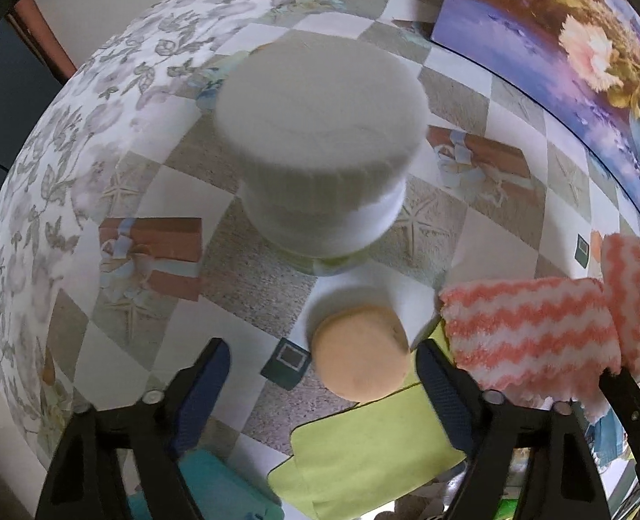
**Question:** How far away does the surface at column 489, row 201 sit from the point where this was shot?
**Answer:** Approximately 15.5 centimetres.

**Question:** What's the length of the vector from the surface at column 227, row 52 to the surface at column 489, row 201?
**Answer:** Approximately 25.5 centimetres.

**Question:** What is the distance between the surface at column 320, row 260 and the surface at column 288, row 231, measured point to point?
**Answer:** Approximately 2.3 centimetres.

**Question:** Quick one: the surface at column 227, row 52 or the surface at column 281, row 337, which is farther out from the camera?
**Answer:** The surface at column 227, row 52.

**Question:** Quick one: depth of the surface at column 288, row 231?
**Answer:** Approximately 7.9 centimetres.

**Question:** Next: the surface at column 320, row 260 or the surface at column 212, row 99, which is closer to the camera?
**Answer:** The surface at column 320, row 260.

